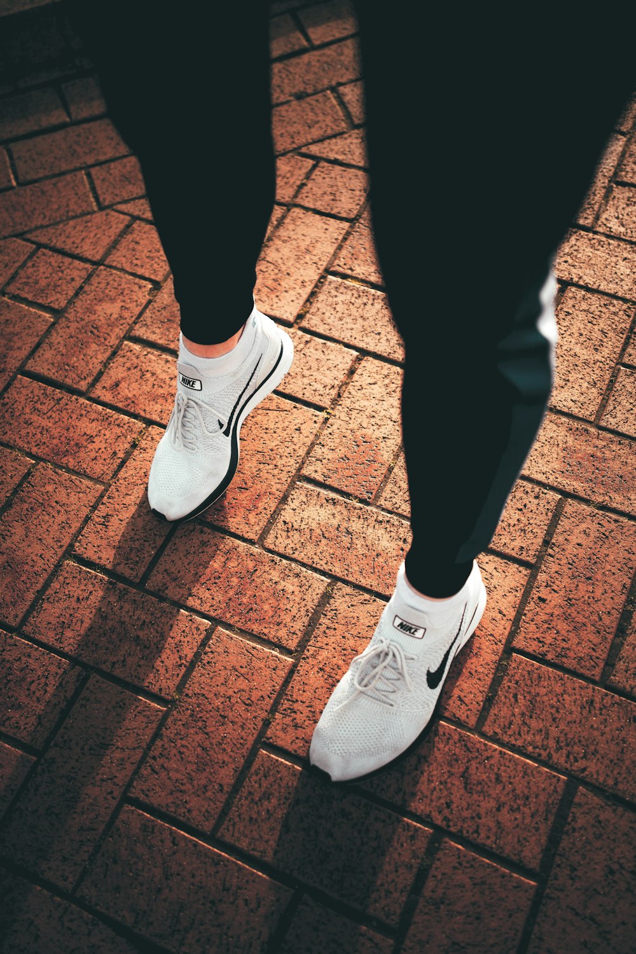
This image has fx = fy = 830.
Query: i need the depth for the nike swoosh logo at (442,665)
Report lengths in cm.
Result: 81.6 centimeters.
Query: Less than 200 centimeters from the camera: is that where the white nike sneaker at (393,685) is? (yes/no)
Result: Yes.
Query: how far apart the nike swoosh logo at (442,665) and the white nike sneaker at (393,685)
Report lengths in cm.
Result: 5.4 centimeters.
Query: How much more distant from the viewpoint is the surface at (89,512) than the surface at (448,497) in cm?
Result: 30.4 centimeters.
